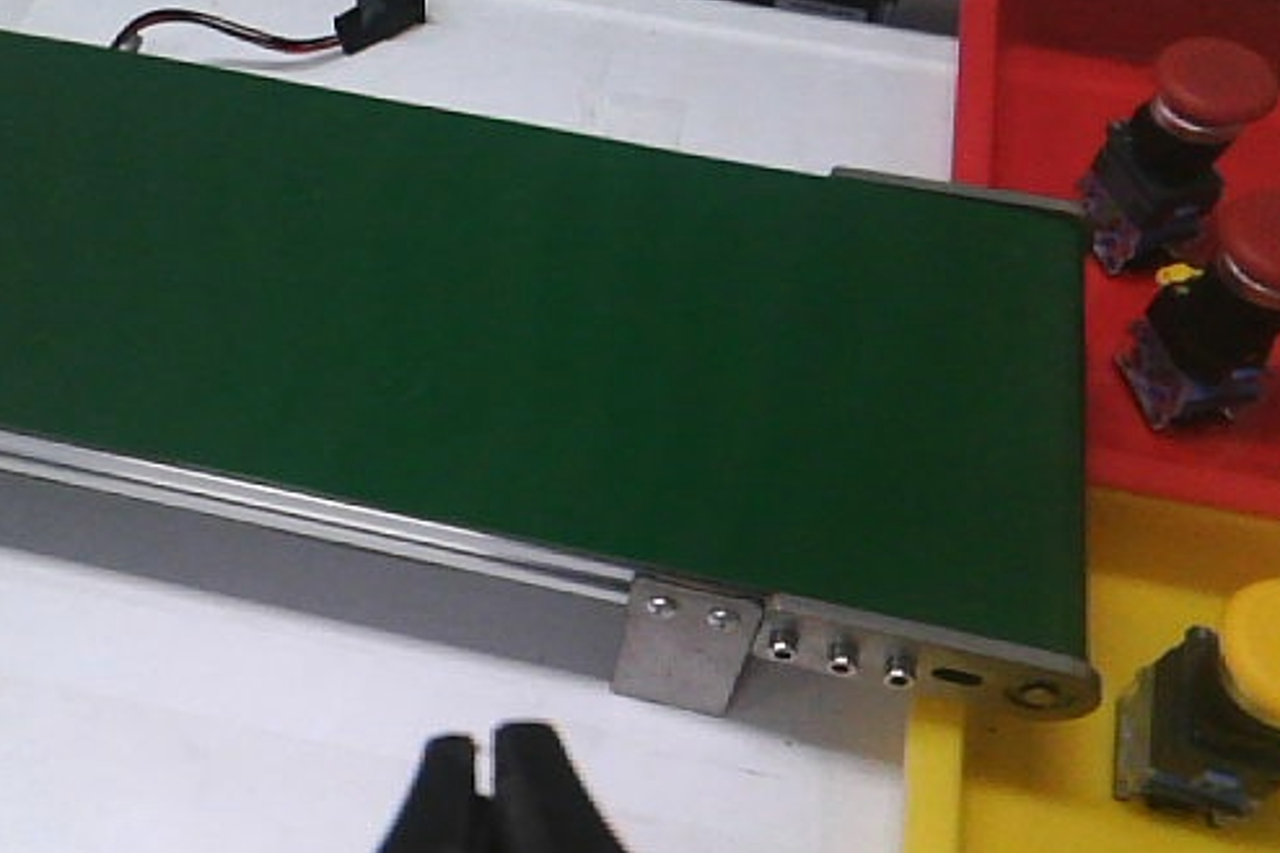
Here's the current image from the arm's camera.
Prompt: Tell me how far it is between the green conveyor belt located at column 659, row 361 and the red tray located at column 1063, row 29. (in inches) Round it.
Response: Roughly 11 inches.

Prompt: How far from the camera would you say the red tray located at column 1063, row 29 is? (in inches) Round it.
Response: Roughly 20 inches.

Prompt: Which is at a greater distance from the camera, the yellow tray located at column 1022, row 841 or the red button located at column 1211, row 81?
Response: The red button.

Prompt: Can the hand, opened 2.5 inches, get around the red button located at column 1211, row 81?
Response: Yes.

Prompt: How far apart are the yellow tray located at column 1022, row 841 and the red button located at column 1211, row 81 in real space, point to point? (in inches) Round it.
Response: Roughly 10 inches.

